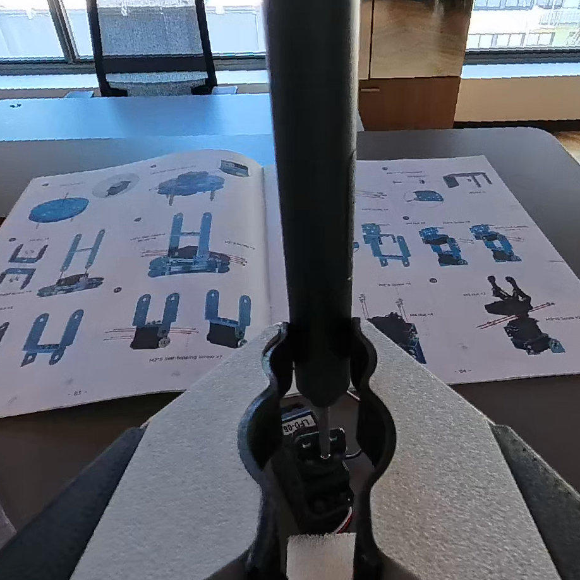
The surface at (383, 199) is how far from the camera? (in centimeters)
43.9 cm.
what is distance of the booklet @ (139, 279) to the camera
(in centimeters)
34.3 cm.
The screwdriver @ (306, 63) closer than 20 cm to the lens? Write 1 for yes and 0 for no.
1
Tell me the distance from the viewpoint to the surface at (249, 103). (in centimeters)
186.4 cm.
From the viewpoint of this shot, is the surface at (143, 527) under 4 cm away? Write 1 for yes and 0 for no.
0
Next: the surface at (365, 48) or the surface at (141, 578), which is closer to the camera?
The surface at (141, 578).
